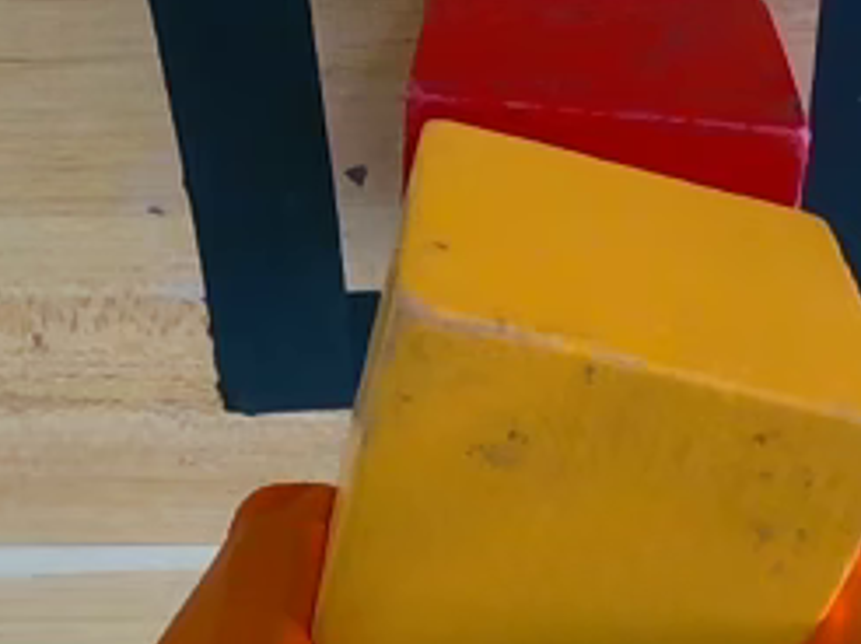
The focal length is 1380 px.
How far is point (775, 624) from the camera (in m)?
0.115
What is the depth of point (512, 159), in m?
0.124
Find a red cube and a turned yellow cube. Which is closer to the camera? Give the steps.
Red cube: at (645, 75), depth ≈ 14.0 cm
Turned yellow cube: at (631, 407), depth ≈ 10.4 cm
Compare the depths: 10.4 < 14.0
Closer: turned yellow cube
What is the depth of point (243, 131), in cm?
17.9
